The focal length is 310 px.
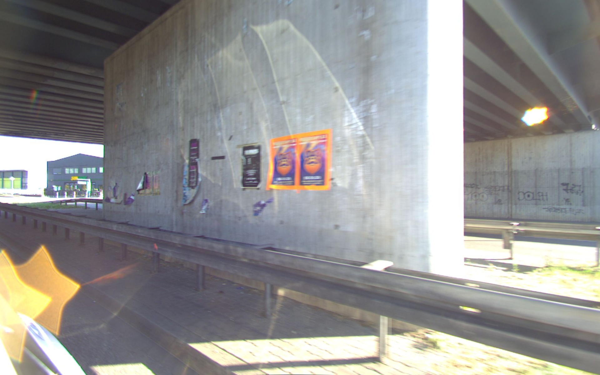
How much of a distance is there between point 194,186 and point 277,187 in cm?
194

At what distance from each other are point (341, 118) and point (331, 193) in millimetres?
798

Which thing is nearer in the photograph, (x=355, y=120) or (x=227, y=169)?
(x=355, y=120)

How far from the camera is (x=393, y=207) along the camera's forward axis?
300cm

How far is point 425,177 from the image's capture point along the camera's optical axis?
2934mm

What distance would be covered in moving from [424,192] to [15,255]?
9301mm

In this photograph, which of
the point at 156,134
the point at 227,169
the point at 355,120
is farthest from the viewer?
the point at 156,134

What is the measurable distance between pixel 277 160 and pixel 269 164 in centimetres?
15

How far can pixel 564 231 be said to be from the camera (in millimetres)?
5903

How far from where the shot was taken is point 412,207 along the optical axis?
293 cm

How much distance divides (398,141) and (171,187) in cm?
431

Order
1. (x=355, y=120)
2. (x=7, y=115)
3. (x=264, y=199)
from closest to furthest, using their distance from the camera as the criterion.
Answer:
(x=355, y=120), (x=264, y=199), (x=7, y=115)

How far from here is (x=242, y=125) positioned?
4.42 metres

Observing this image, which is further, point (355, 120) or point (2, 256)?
point (2, 256)

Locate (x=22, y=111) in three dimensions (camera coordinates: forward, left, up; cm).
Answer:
(1421, 1243, 332)

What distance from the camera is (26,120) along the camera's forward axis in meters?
15.8

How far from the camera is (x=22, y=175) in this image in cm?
7280

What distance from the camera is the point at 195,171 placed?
531cm

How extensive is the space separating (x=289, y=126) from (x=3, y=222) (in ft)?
54.7

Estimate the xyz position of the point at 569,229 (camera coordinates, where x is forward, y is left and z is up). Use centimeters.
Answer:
(626, -550, -85)

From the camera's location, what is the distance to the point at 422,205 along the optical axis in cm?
293

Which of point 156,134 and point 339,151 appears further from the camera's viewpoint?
point 156,134

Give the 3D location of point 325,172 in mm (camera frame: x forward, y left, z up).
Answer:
(3511, -340, 150)
